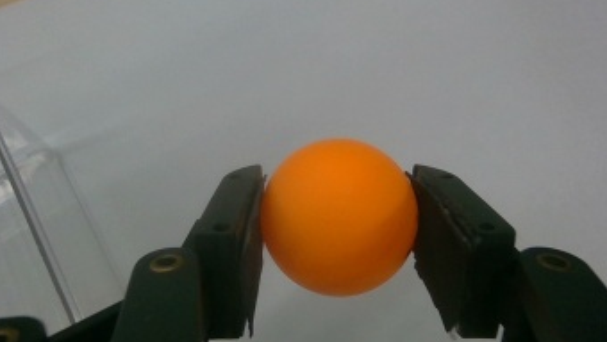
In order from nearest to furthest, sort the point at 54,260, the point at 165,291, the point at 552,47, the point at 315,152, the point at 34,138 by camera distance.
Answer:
the point at 165,291 → the point at 315,152 → the point at 54,260 → the point at 34,138 → the point at 552,47

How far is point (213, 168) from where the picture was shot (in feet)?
0.72

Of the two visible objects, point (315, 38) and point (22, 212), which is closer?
point (22, 212)

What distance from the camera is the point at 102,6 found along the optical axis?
10.10 inches

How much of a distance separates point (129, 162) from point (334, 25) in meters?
0.16

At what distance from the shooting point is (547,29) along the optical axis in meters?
0.28

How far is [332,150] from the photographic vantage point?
0.296ft

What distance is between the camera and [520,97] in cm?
25.6

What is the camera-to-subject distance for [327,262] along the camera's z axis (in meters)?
0.08

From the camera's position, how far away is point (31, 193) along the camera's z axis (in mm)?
205

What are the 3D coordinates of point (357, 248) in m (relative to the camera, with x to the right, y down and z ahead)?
(0.012, 0.017, 0.082)

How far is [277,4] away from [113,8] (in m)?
0.11

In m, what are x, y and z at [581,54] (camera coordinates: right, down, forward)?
(0.197, -0.083, 0.275)

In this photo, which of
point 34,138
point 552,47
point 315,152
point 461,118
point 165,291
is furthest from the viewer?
point 552,47

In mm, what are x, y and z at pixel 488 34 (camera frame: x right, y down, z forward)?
(131, -97, 275)

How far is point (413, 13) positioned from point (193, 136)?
177mm

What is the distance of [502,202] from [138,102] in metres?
0.22

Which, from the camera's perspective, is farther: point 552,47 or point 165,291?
point 552,47

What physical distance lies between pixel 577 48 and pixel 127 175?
0.31 m

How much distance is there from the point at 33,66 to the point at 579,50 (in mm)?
365

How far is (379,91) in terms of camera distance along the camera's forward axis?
0.25 metres

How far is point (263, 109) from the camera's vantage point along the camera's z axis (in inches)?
9.30

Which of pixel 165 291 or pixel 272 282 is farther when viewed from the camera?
pixel 272 282
